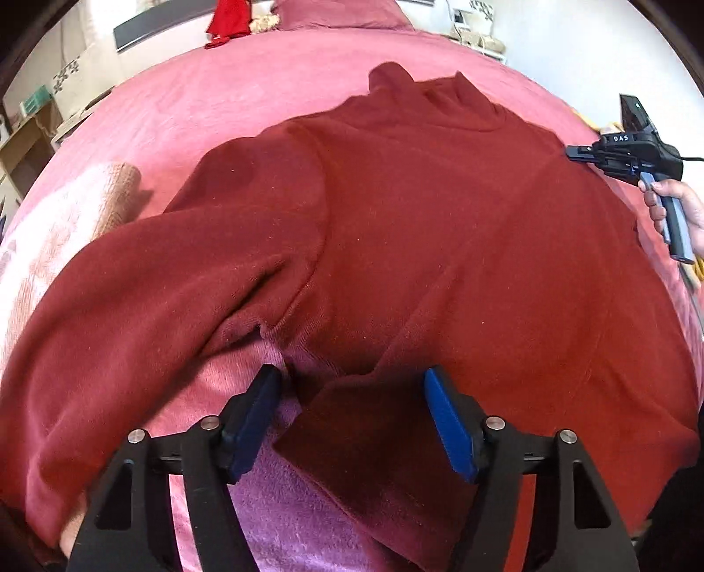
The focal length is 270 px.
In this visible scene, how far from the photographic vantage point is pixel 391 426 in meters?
0.11

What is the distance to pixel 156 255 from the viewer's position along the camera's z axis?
0.390ft

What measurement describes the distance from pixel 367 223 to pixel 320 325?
0.217 feet

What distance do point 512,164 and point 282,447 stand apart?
0.27 meters

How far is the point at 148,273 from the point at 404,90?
0.28 metres

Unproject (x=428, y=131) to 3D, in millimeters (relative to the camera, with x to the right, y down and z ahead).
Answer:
(66, -141, 196)

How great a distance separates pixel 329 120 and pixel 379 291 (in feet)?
0.50

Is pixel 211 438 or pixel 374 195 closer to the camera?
pixel 211 438

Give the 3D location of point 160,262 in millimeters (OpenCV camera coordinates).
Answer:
(-104, -18, 119)

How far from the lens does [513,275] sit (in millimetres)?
145

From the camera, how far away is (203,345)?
0.378 ft

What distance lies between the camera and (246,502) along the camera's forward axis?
0.292ft

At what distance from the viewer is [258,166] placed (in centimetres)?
15.6

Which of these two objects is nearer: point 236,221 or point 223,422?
point 223,422

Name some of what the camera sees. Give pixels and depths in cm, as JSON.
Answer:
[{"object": "cuff", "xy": [365, 436], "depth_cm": 10.5}, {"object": "bed", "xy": [273, 84], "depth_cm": 28.6}, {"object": "sweater", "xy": [418, 229], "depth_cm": 15.1}]

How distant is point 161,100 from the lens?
313 mm

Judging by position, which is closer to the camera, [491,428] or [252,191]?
[491,428]

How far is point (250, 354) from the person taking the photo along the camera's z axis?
0.12 m
